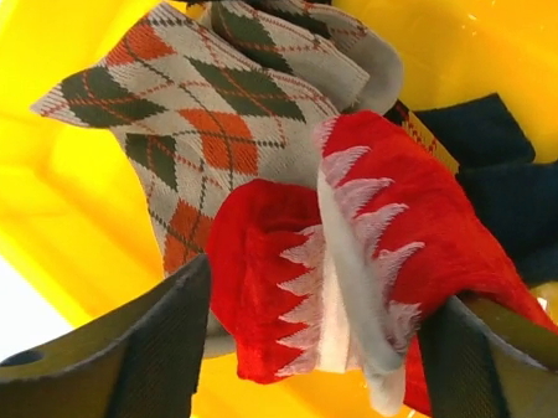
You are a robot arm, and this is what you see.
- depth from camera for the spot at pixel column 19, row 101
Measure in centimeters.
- Maybe 29.9 cm.
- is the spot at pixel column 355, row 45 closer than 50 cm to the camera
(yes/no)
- yes
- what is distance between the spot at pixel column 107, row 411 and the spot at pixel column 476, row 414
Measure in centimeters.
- About 6.4 cm apart.
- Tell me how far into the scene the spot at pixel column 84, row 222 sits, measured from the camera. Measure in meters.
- It's about 0.310 m away.
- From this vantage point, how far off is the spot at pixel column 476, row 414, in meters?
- That's 0.087 m.
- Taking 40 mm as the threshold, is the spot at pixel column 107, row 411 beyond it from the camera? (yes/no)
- yes
